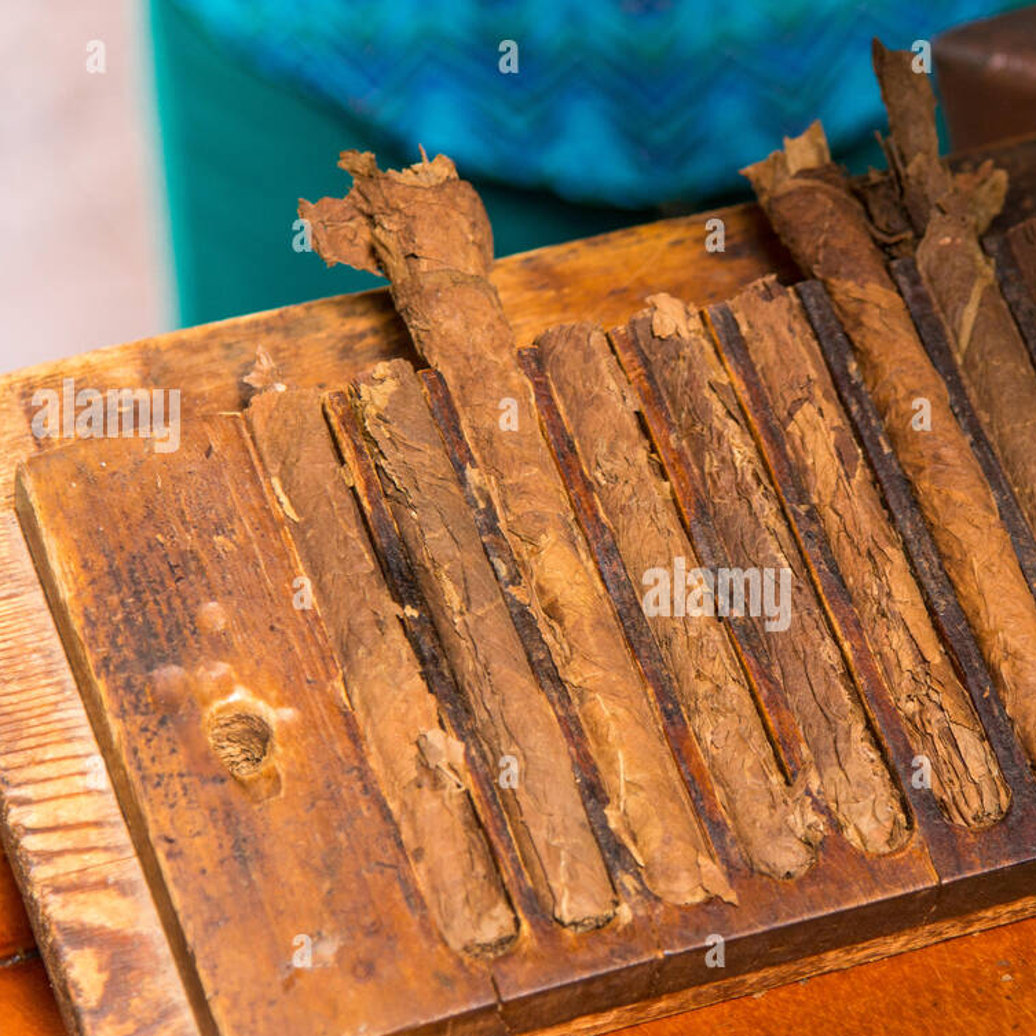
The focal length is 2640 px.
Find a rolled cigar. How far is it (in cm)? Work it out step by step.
Location: (522, 490)
Edge pixels: (361, 153), (699, 899)
Span in the image = sqrt((699 - 361)^2 + (899 - 153)^2) = 819 px
True span: about 14.5 cm
Distance = focal length * true span / span in the image = 2640 * 14.5 / 819 = 46.7 cm
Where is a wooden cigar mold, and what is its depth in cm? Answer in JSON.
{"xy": [662, 734], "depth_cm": 45.2}
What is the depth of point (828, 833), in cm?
44.9
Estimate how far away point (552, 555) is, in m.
0.459
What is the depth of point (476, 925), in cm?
43.1
